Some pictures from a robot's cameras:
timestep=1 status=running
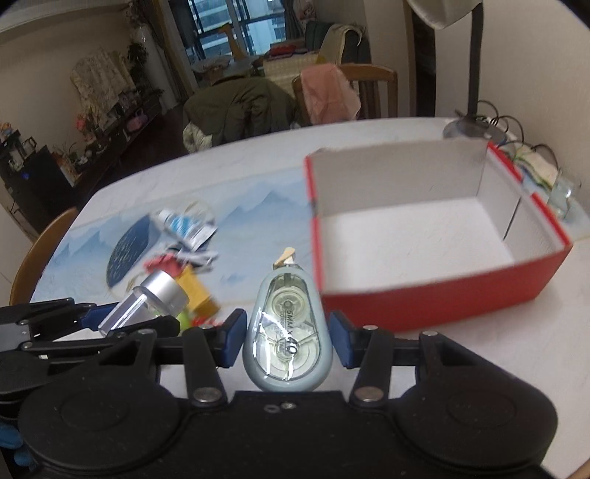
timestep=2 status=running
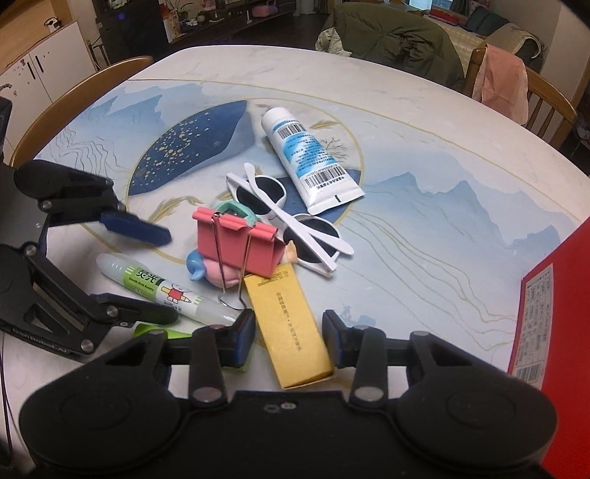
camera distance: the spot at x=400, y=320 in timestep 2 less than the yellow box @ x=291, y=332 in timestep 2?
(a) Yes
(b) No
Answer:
b
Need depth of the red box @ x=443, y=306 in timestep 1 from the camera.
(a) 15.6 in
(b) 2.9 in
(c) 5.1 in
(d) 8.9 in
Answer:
d
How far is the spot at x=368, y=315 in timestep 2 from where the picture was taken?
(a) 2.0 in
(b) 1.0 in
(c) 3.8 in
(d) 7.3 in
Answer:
d
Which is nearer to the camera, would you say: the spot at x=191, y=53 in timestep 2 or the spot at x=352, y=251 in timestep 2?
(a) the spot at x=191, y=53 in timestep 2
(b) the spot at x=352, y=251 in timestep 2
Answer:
b
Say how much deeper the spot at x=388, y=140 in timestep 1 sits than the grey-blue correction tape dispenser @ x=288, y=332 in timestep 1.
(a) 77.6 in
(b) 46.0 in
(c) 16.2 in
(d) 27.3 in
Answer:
c
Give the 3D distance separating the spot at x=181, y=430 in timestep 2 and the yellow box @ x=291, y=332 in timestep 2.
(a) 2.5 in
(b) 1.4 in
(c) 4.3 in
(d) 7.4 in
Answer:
c
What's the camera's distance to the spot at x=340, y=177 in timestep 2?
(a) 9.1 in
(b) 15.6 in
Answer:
a
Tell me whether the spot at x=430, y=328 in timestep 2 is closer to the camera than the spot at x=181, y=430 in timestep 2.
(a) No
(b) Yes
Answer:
a
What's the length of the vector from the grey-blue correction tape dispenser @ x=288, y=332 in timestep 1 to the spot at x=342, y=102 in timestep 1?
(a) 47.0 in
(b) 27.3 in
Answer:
a
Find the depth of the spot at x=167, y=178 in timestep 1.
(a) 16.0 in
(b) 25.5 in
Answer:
b
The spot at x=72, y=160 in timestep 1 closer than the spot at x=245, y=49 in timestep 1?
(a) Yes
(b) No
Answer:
a
